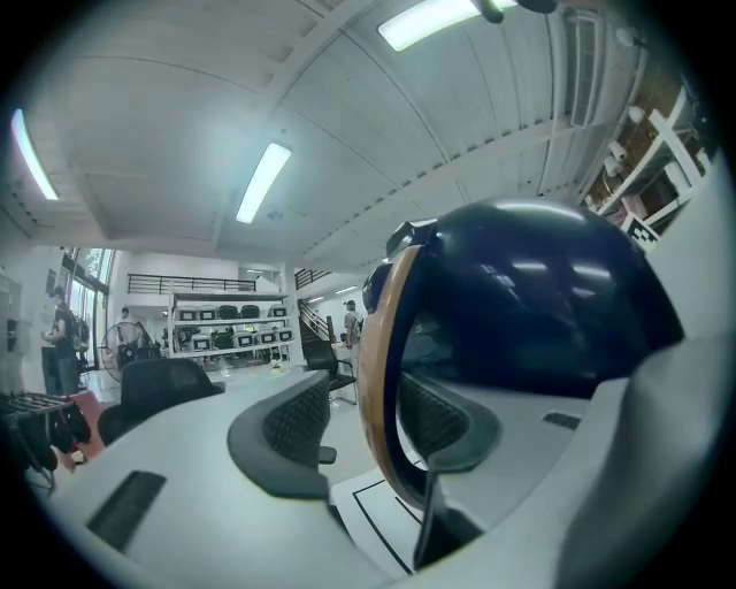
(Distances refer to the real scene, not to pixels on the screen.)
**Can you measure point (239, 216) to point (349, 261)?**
Measured in 3D, the distance from point (239, 216) to point (349, 261) is 322 centimeters.

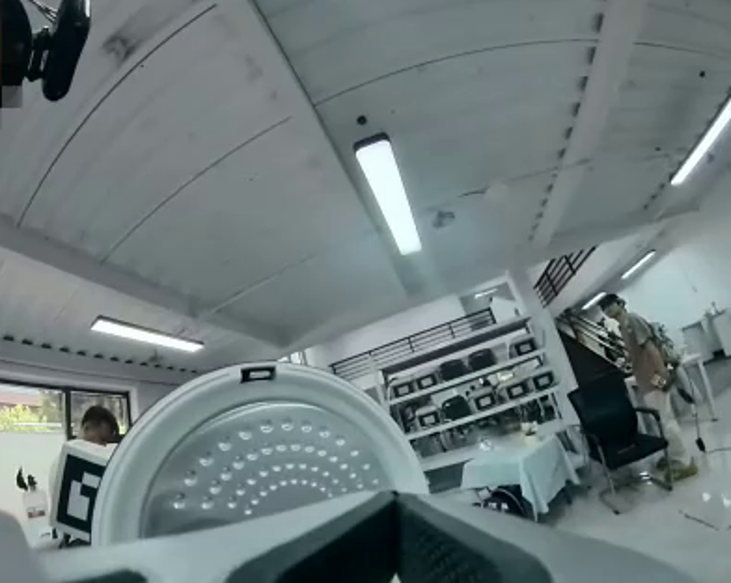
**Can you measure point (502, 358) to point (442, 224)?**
Measured in 3D, the distance from point (502, 358) to point (442, 224) is 183 centimeters.

